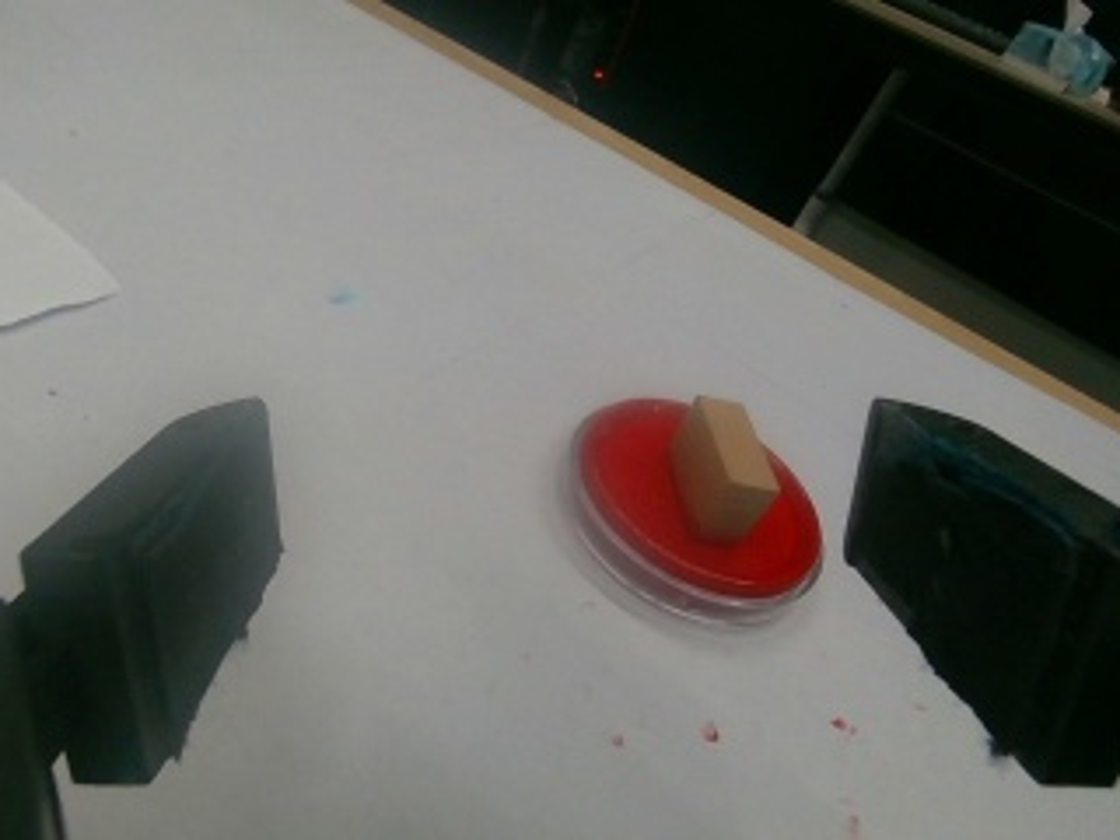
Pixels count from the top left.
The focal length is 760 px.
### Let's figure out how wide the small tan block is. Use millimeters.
25

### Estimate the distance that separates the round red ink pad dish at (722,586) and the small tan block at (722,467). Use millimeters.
31

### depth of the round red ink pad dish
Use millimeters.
198

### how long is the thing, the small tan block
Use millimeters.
38

